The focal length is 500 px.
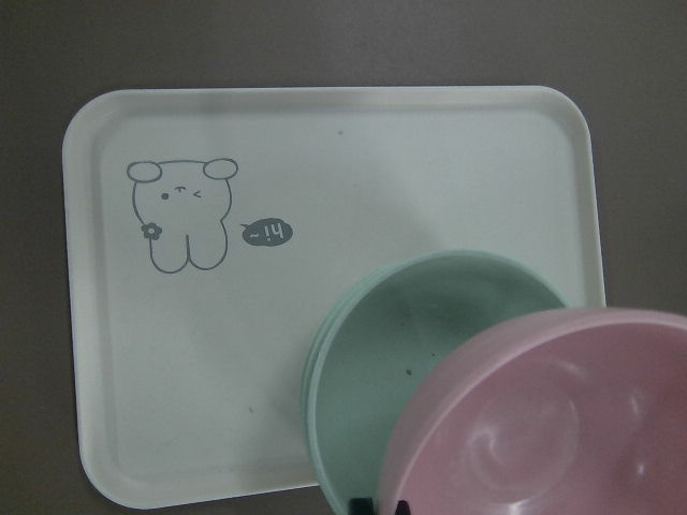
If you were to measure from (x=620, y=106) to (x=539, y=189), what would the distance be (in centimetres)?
8.4

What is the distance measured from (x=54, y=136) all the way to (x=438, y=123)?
0.720 feet

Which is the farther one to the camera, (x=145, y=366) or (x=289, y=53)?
(x=289, y=53)

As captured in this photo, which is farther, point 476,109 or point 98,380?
point 476,109

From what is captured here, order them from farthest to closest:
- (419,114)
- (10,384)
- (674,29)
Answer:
(674,29) → (419,114) → (10,384)

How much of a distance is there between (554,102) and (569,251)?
0.095 metres

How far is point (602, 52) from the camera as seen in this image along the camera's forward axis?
33.0cm

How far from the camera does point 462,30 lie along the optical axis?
314 millimetres

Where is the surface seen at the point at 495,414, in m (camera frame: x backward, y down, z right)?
(-0.196, 0.060, 0.059)

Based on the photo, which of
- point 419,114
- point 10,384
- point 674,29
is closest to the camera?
point 10,384

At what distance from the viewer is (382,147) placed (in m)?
0.301

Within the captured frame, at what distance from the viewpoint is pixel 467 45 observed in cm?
31.4

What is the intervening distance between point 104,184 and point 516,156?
24.5cm

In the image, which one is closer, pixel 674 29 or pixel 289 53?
pixel 289 53

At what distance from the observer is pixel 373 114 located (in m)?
0.301

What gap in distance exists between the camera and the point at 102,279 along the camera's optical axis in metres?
0.271

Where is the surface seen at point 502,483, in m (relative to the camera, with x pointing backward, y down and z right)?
(-0.201, 0.090, 0.064)

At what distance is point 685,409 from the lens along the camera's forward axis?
186 millimetres

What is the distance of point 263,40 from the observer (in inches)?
11.52

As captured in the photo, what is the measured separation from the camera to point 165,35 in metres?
0.283

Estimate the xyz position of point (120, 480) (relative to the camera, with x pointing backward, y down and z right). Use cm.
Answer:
(-26.6, 11.7, -11.9)

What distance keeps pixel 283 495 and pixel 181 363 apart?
0.095 meters

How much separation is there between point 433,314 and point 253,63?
0.177 meters
